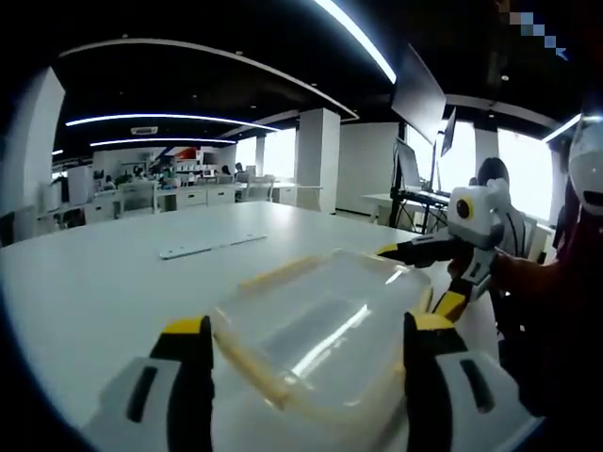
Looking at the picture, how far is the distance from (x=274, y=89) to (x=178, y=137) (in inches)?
167.08

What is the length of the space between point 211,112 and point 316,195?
3627 millimetres

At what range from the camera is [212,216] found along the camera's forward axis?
2.537 ft

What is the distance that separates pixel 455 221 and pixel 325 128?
4579 mm

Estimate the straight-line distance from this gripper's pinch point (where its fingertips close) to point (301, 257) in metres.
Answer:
0.311

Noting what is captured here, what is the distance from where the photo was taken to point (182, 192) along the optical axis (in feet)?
6.626

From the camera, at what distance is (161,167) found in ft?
15.230

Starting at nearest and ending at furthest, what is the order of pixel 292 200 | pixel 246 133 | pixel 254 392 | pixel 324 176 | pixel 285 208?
pixel 254 392, pixel 285 208, pixel 292 200, pixel 324 176, pixel 246 133

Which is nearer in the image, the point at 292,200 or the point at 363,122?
the point at 292,200

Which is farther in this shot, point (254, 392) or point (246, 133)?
point (246, 133)

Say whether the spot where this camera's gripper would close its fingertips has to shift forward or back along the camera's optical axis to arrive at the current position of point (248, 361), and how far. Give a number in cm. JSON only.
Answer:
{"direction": "back", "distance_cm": 3.5}

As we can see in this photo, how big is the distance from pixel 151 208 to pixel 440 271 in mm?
2393

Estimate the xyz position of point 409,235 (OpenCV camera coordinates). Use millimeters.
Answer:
(379, 39, 652)

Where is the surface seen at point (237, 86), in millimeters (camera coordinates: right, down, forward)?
(-1336, -2759, 3055)

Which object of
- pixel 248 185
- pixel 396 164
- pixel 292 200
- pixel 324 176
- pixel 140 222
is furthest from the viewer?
pixel 324 176

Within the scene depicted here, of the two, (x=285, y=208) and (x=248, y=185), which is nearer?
(x=285, y=208)

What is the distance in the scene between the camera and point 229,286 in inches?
11.58

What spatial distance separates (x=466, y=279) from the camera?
14.0cm

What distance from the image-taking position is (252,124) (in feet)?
17.344

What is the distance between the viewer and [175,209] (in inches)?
79.21

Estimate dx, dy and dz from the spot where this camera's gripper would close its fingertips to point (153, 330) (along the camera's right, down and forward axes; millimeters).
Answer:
(-183, 78, 37)

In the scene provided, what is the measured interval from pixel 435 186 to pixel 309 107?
407.4 centimetres

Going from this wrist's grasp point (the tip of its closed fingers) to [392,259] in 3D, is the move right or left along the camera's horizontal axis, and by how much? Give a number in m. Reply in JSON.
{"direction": "right", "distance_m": 0.119}

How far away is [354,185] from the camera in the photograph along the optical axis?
490.7 centimetres

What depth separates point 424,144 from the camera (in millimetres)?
3713

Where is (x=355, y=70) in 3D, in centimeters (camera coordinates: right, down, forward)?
(86.1, -265.1, 253.9)

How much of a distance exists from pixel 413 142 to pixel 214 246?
190.30 inches
